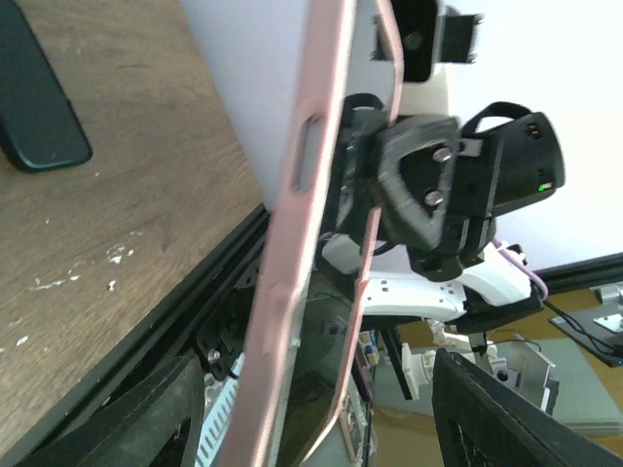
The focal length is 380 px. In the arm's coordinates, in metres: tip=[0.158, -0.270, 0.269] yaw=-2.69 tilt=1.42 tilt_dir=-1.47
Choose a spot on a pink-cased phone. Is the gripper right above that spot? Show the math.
Pink-cased phone: pixel (251, 442)
Going straight down, the gripper lands at: (280, 383)
Gap right in the picture ≈ 0.006 m, ignoring height (the point only appears left of the landing spot because of the viewpoint)
Gap up in the picture ≈ -0.011 m
Picture right, in the arm's axes = (cos(yaw), sin(yaw)) = (cos(-2.69), sin(-2.69)) = (-0.900, -0.436)
Picture up, in the arm's axes = (-sin(yaw), cos(yaw)) = (0.436, -0.900)
Move = gap right * picture right + gap up * picture up = 0.006 * (-0.900, -0.436) + (-0.011) * (0.436, -0.900) = (-0.010, 0.007) m
Goal = tip + move = (0.158, -0.270) + (-0.010, 0.007) = (0.148, -0.263) m
Distance to move = sqrt((-0.010)^2 + 0.007^2) = 0.012 m
Lined up (within 0.02 m)? 0.012 < 0.02, so yes
